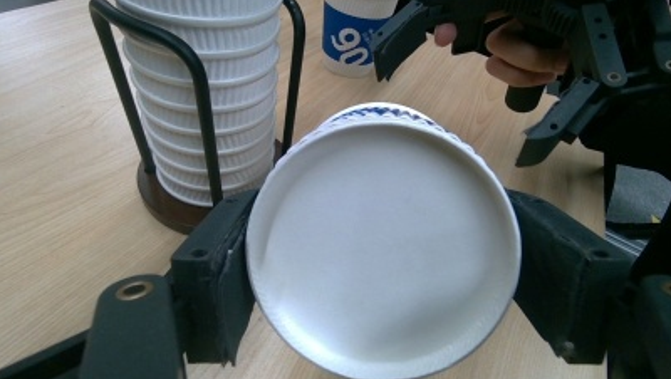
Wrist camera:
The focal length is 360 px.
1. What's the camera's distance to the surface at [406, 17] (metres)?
0.185 metres
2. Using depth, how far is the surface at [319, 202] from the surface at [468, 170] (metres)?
0.032 metres
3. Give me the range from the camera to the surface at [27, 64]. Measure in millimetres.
317 millimetres
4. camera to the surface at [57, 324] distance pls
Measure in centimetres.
18.2 centimetres
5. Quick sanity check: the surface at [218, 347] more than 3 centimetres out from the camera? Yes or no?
yes
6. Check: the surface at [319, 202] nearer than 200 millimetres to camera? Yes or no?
yes
